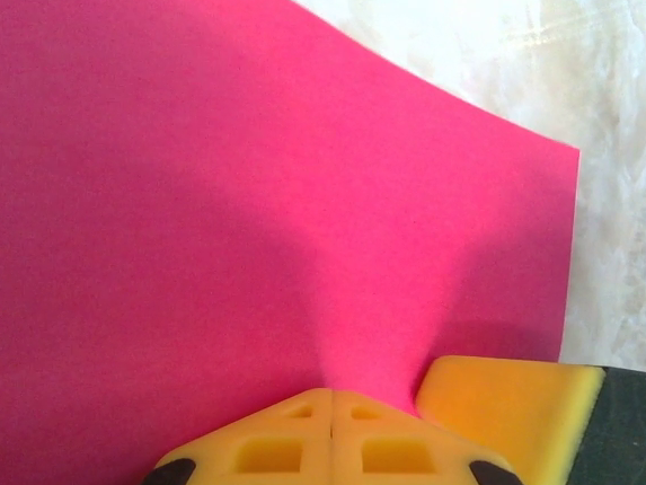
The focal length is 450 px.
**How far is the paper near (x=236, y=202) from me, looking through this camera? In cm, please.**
7.6 centimeters from the camera.

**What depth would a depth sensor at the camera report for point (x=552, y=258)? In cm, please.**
I'd say 16.3 centimeters.

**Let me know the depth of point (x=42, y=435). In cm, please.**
About 6.0 centimeters.

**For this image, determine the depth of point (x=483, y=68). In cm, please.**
Point (x=483, y=68) sits about 12.2 centimeters away.

